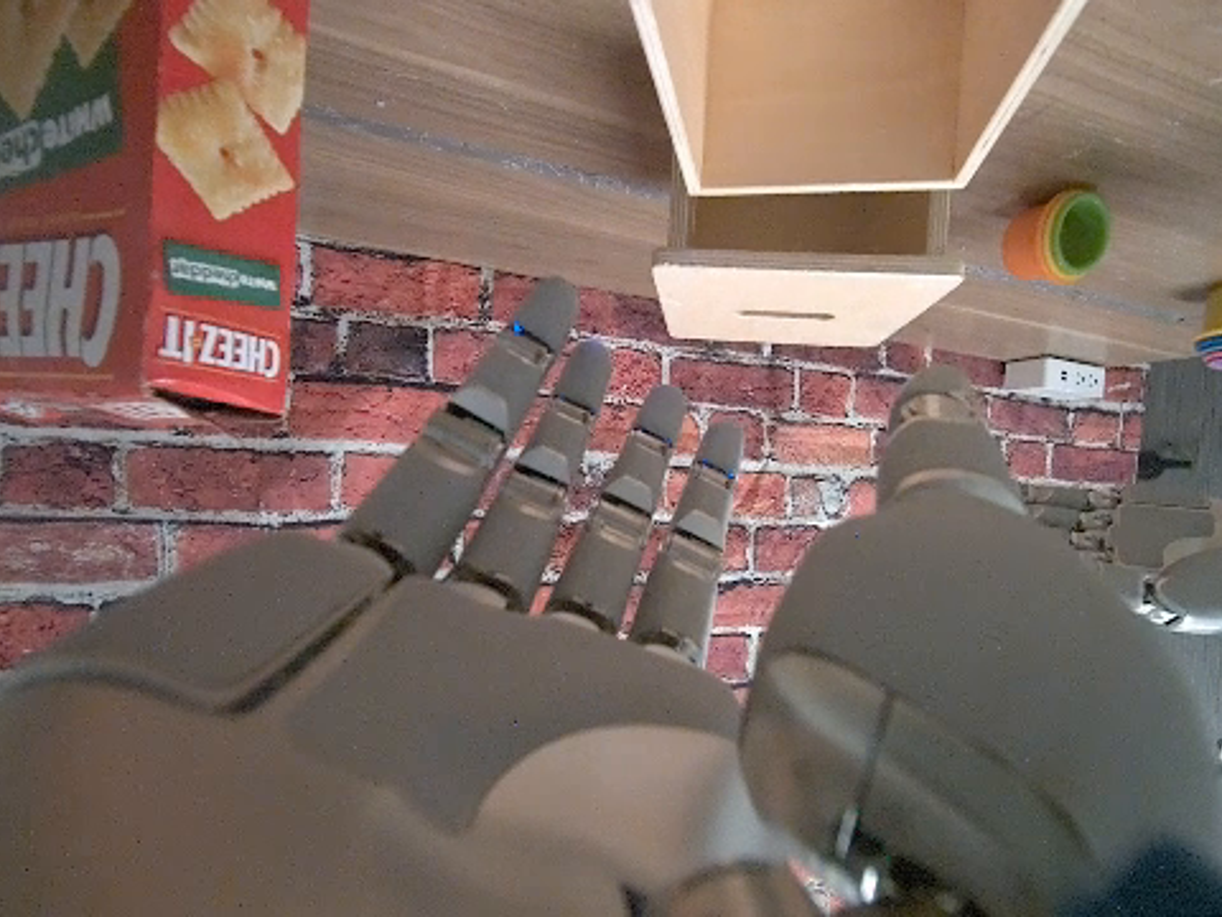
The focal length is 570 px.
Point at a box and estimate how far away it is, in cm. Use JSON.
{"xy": [841, 92], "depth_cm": 23.4}
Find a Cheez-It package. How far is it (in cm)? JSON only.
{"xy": [123, 100], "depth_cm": 18.0}
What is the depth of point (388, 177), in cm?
44.5
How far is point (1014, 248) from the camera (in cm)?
42.9
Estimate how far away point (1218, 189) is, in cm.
38.4
